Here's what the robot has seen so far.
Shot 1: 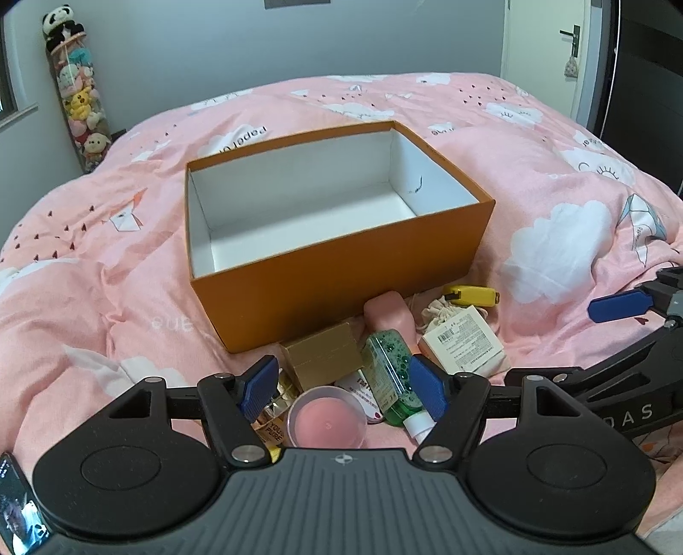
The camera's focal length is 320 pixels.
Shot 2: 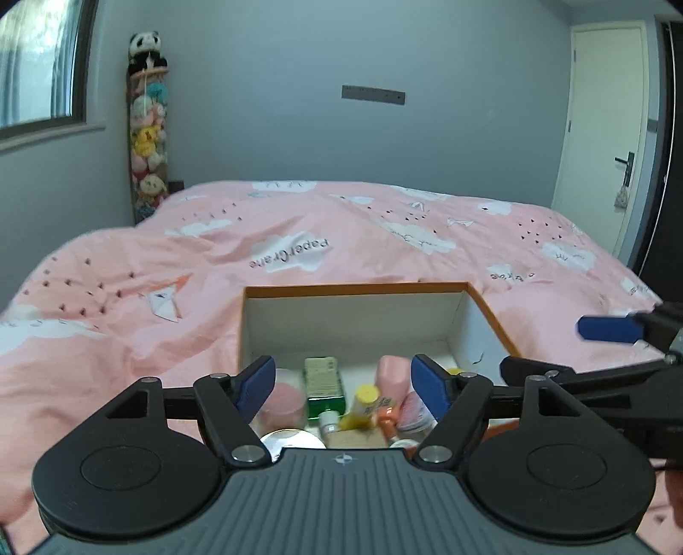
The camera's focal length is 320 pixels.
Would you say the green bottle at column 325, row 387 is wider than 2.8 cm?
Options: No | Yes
Yes
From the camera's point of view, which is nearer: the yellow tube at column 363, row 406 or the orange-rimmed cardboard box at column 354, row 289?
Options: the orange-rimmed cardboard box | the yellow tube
the yellow tube
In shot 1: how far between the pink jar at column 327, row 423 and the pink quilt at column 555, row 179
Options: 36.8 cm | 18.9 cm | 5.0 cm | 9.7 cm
36.8 cm
